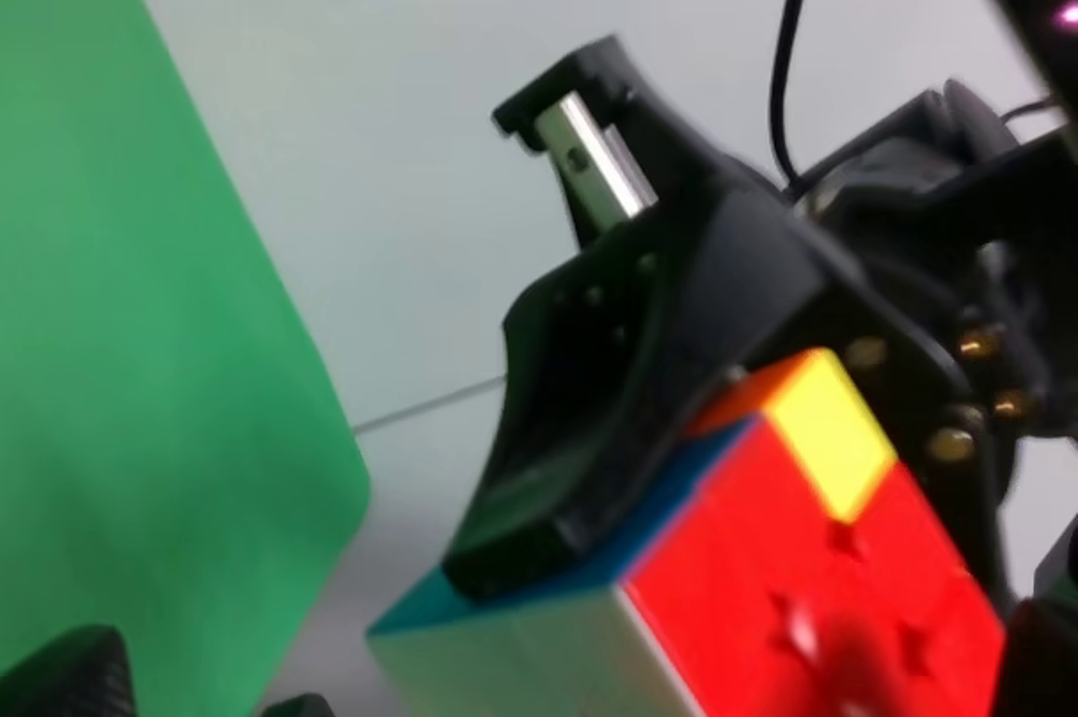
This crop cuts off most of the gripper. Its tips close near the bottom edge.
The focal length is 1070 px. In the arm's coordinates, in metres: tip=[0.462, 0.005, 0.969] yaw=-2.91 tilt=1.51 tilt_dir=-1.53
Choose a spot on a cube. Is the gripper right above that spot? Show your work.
Cube: at (776, 616)
Spot straight below the gripper: (549, 689)
Error right in the image ≈ 0.009 m
Error up in the image ≈ 0.012 m
Image right, in the arm's axes = (cos(yaw), sin(yaw)) = (cos(-2.91), sin(-2.91)) = (-0.973, -0.230)
Image up, in the arm's axes = (-sin(yaw), cos(yaw)) = (0.230, -0.973)
Move = error right × image right + error up × image up = 0.009 × (-0.973, -0.230) + 0.012 × (0.230, -0.973) = (-0.006, -0.014) m
Goal = tip + move = (0.462, 0.005) + (-0.006, -0.014) = (0.456, -0.009) m
Distance to move = √((-0.006)² + (-0.014)²) = 0.015 m
Lined up (within 0.02 m)? 0.015 < 0.02, so yes
